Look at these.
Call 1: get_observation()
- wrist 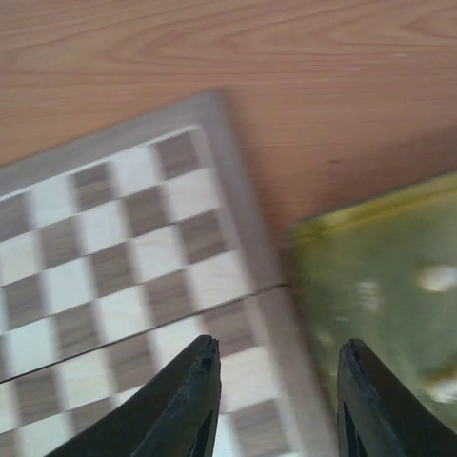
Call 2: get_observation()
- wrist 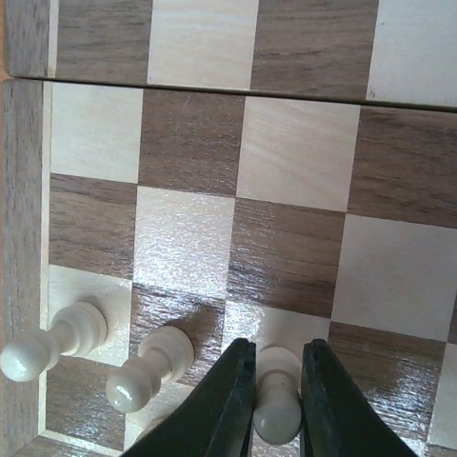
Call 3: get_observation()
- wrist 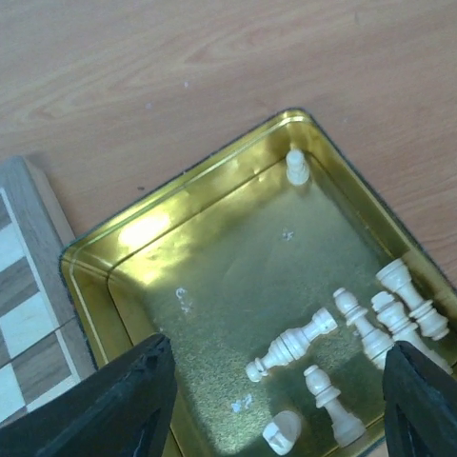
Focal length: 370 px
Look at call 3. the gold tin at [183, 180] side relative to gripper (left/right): Left
